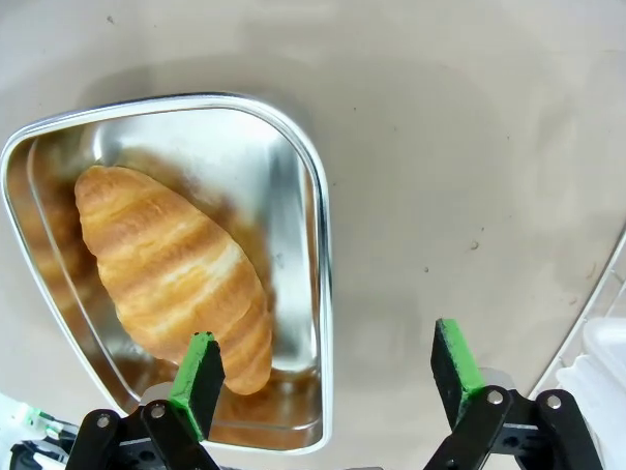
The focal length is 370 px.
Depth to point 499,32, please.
118 mm.
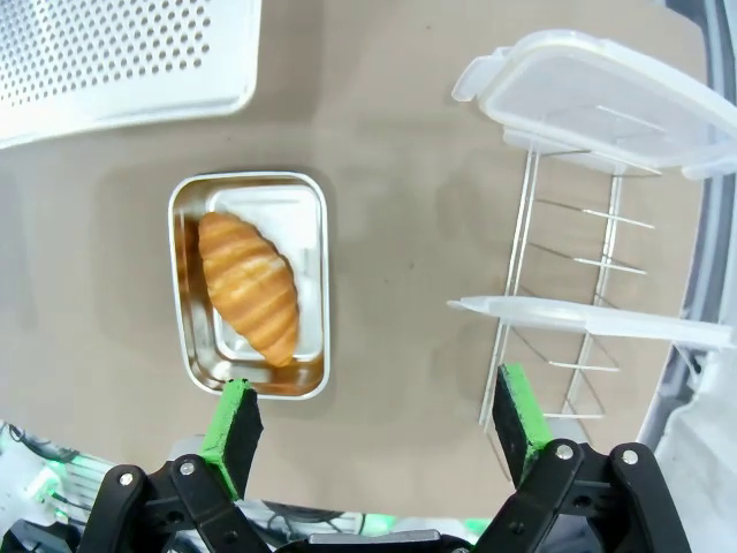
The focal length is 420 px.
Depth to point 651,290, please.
359 mm.
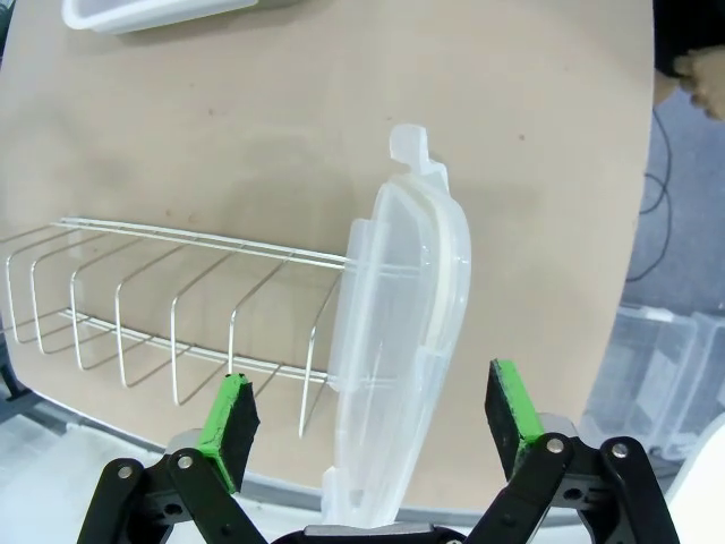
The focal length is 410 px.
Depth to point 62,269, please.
312 mm.
